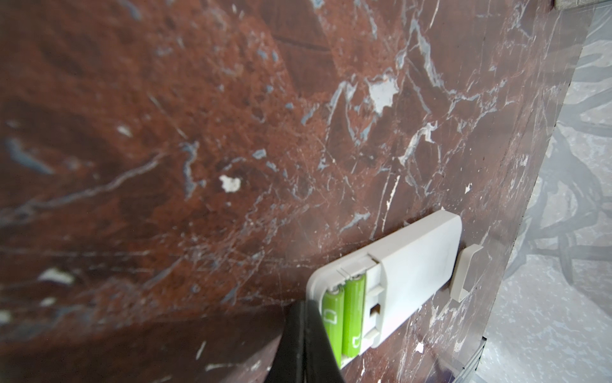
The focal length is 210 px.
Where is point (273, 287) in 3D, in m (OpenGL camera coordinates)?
(-0.013, -0.036, -0.085)

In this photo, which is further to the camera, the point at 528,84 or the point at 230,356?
the point at 528,84

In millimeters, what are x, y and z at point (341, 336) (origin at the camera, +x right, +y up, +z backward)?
(17, -61, -97)

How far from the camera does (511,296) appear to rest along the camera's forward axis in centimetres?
49.2

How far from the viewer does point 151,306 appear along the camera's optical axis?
60 mm

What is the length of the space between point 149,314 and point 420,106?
14.5 cm

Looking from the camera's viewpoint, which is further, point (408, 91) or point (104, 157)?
point (408, 91)

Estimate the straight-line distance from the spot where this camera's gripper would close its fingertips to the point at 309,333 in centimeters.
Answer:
2.2

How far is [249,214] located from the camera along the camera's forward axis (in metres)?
0.07

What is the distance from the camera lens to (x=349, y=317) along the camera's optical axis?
9.7 centimetres

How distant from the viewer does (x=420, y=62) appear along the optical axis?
11.0 cm

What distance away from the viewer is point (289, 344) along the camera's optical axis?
0.223ft

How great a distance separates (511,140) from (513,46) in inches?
4.28

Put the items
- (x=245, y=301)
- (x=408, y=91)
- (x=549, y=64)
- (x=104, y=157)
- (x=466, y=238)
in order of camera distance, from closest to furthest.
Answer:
(x=104, y=157) → (x=245, y=301) → (x=408, y=91) → (x=466, y=238) → (x=549, y=64)

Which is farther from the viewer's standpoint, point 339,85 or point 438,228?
point 438,228

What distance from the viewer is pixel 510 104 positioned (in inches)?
8.57

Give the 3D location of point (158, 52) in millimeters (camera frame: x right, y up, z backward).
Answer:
(-34, 30, -49)

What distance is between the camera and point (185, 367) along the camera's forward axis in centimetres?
7.1

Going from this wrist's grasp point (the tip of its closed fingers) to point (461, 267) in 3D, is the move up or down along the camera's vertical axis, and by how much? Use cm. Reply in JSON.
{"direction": "down", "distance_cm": 2.3}

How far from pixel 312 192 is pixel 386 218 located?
0.197 feet

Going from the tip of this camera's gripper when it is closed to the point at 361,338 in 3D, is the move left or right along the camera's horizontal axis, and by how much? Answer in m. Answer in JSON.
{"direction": "right", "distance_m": 0.029}

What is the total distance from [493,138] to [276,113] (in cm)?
24.3

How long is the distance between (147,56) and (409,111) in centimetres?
11.3

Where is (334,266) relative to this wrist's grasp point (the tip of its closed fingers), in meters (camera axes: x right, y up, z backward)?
(0.015, 0.018, -0.006)

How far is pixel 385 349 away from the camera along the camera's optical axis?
0.17 meters

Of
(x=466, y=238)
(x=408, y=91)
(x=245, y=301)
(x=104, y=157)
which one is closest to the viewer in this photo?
(x=104, y=157)

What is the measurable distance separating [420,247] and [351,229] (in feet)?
0.17
